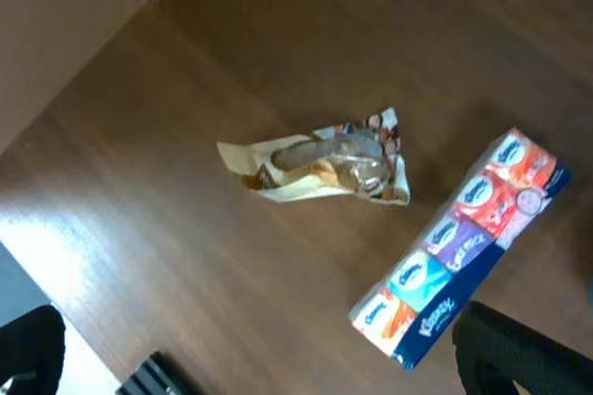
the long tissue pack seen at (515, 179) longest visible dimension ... 264mm.
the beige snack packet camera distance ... 394mm.
